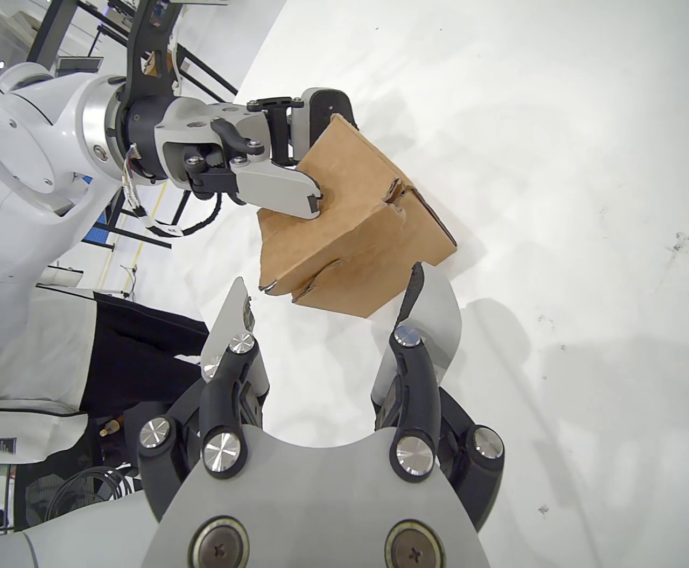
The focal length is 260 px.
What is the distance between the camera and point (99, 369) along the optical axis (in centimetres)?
60.4

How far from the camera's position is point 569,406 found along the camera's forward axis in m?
0.12

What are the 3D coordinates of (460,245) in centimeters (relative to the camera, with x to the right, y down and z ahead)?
(8.5, -2.4, 16.4)

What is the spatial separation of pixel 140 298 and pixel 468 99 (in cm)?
289.9

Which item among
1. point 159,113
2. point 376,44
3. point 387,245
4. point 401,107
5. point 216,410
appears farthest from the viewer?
point 376,44

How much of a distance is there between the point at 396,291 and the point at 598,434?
12.3 cm

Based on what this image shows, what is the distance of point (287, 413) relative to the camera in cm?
23.2

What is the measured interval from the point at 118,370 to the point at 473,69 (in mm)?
850

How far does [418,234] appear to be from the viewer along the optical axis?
136 mm

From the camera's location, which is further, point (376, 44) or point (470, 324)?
point (376, 44)

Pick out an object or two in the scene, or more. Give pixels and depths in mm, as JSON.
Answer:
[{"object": "brown cardboard carton", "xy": [355, 242], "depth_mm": 125}]

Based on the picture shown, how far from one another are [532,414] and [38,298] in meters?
0.85

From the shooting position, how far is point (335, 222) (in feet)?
0.40

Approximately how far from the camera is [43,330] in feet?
1.76

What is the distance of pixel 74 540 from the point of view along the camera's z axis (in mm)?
197

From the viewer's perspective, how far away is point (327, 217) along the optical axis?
12.8 cm

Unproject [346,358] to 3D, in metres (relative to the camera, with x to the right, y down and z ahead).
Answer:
(0.013, 0.059, 0.204)

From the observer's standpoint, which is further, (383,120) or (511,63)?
(383,120)
